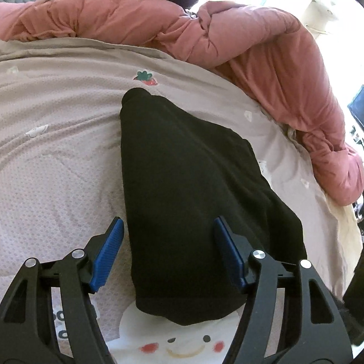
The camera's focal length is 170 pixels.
more distant of the surface at (132, 245) / the surface at (140, 56): surface at (140, 56)
viewer distance to the pale pink bed sheet at pixel (28, 168) (cm): 12.7
the folded black garment at pixel (182, 182) depth value (cm): 13.7
camera depth of the surface at (52, 221) (cm): 11.6
the surface at (52, 221) distance from the pale pink bed sheet at pixel (28, 168) (cm): 6.9
the surface at (140, 56) / the folded black garment at pixel (182, 182) distance (cm): 37.4
true distance the surface at (132, 245) to the surface at (125, 138) (cm): 10.3
